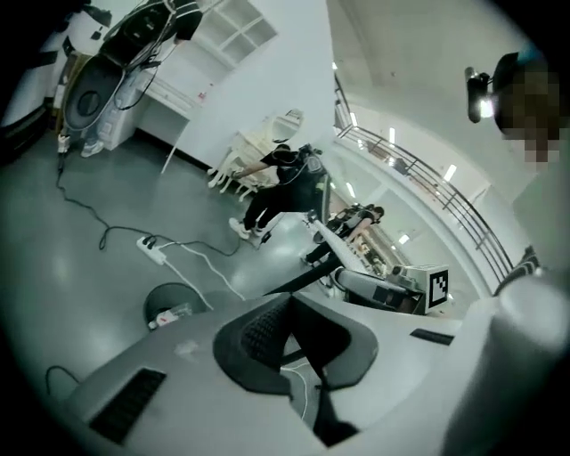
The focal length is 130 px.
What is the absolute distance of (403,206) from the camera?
277.1 cm

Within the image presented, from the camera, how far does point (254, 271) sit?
1164 mm

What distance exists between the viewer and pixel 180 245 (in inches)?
30.03

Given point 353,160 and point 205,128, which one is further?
point 353,160

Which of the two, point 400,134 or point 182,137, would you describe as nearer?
point 182,137

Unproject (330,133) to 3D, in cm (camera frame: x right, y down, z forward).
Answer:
(138.4, -300.2, 371.9)

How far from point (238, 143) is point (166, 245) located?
130.0cm

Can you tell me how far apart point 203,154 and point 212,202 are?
76.8 cm

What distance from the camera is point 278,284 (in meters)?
1.283

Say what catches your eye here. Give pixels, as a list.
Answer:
- bin (170,307)

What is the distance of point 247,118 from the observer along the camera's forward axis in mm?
1429

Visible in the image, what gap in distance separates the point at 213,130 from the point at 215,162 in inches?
17.48

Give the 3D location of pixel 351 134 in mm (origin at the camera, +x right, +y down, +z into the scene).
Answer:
(2218, -3201, 3923)

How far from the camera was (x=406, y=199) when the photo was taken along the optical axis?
2470mm

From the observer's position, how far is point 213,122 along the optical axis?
4.193 feet

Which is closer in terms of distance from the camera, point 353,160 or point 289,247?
point 289,247

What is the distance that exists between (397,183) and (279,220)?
2957 mm

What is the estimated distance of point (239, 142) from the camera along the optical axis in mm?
1374
